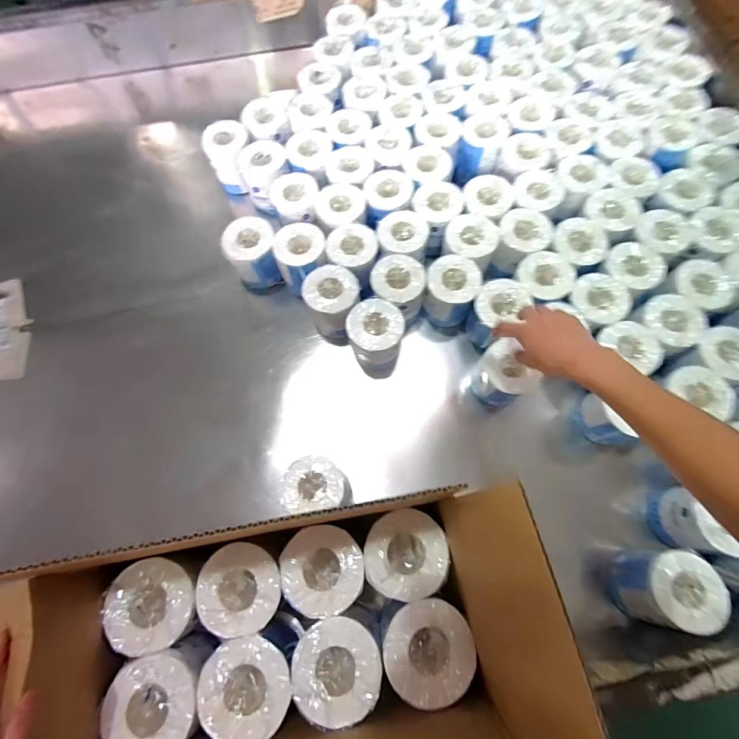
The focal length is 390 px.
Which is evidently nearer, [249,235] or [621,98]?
[249,235]

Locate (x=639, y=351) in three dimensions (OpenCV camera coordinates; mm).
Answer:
(442, -30, 638)

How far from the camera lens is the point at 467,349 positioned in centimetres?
78.9

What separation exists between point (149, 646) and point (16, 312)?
0.765 metres

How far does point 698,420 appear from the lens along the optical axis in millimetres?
338

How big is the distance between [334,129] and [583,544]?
0.939 m

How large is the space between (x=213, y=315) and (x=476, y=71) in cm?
82.1

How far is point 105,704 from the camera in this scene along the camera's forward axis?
0.400 m

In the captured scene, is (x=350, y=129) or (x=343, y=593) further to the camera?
(x=350, y=129)

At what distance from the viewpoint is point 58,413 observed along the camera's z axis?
85.7 cm

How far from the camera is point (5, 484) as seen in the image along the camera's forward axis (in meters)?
0.787

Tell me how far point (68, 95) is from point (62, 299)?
0.802 meters

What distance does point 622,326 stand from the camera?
65.9cm

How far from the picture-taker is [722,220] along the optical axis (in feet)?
2.335

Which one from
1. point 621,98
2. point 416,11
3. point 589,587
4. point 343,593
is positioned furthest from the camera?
point 416,11

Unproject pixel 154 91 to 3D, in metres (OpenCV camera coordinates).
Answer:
(-0.606, -0.782, 1.097)

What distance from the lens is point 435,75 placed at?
2.844ft

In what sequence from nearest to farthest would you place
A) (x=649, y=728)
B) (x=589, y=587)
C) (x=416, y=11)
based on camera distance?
(x=589, y=587), (x=416, y=11), (x=649, y=728)

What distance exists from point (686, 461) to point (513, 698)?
0.810 ft

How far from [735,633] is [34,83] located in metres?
1.957

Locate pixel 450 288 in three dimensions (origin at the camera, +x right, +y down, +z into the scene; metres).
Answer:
(0.143, -0.142, 0.687)

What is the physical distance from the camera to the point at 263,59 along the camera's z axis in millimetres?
1089
